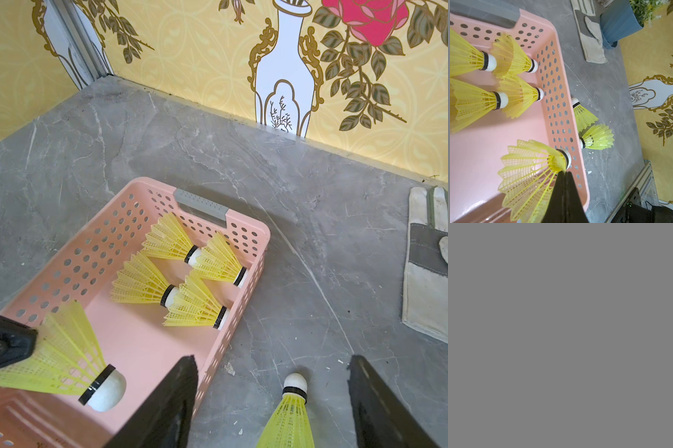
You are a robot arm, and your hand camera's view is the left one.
Prompt: Give me the depth of the counter seen at (326, 232). In inches, please. A rough figure will do. Format: JSON
Response: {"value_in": 15}

Prompt: Give me the depth of the spot at pixel (324, 232). In inches, please. A rough figure will do. Format: JSON
Response: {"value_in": 15}

Prompt: Give me the depth of the spot at pixel (47, 92). In inches, please. A rough figure will do. Format: JSON
Response: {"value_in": 27}

Prompt: Give me the depth of the spot at pixel (410, 275). In inches, please. A rough figure will do. Format: JSON
Response: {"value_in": 13}

Prompt: Give me the depth of the spot at pixel (303, 282). In inches, please. A rough figure will do. Format: JSON
Response: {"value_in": 14}

